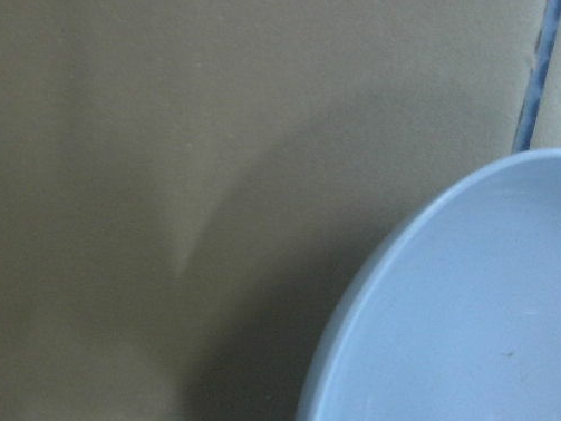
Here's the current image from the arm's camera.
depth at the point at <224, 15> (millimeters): 154
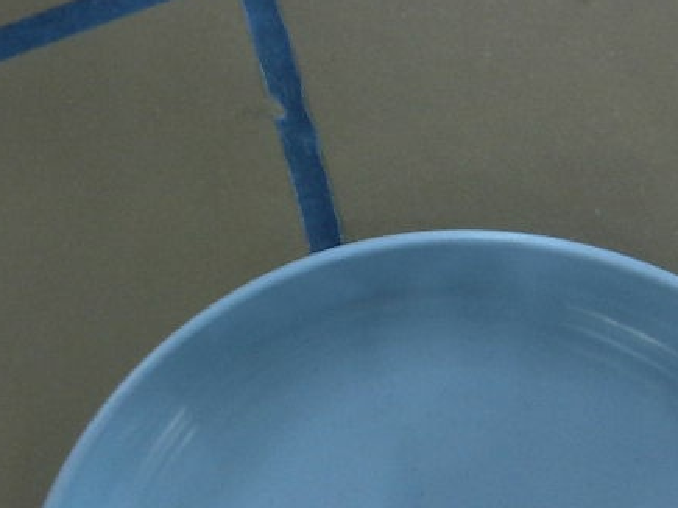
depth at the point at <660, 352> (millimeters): 160
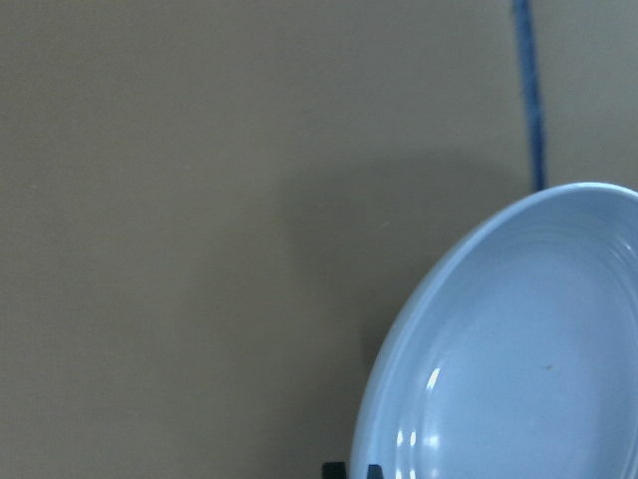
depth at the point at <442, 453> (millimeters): 187
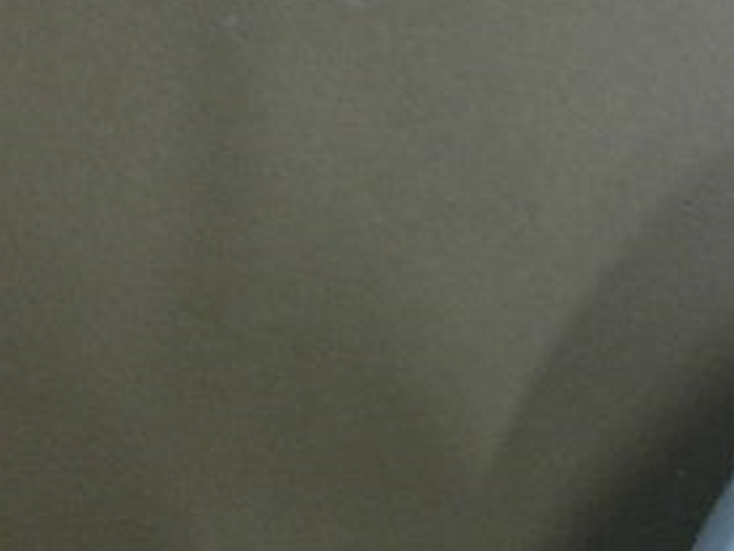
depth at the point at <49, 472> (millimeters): 135
